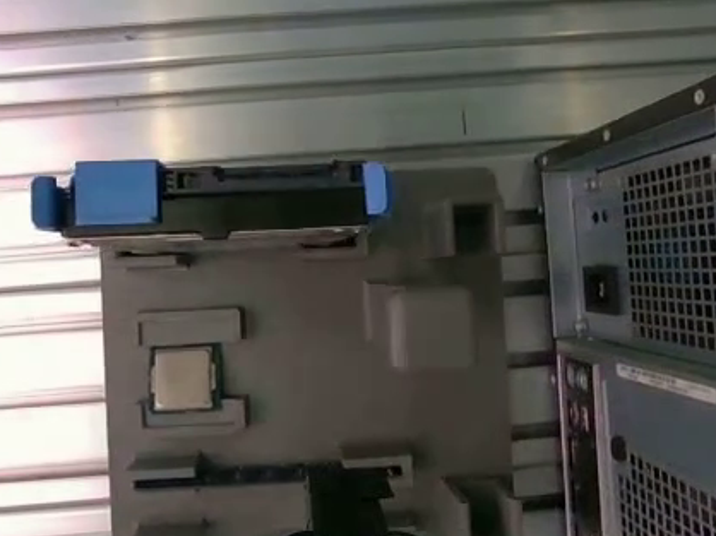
**Question:** If the robot shifts sideways to the camera's left, does it go away from or toward the disk?
**Answer:** Toward.

**Question:** Compared with panning left, does panning the camera right carry more or less chance of the square chip at pixel column 185, row 377 blocking the middle of the view?
**Answer:** Less.

**Question:** Would panning the wrist camera slightly right bring the disk nearer the image centre?
**Answer:** No.

**Question:** With pixel x increasing to the right, is the image centre's x minus the square chip at pixel column 185, row 377's x-coordinate negative or positive?
**Answer:** Positive.

**Question:** With y measured upward from the image's bottom edge, is the y of the square chip at pixel column 185, row 377 greater than the y of the disk?
**Answer:** No.

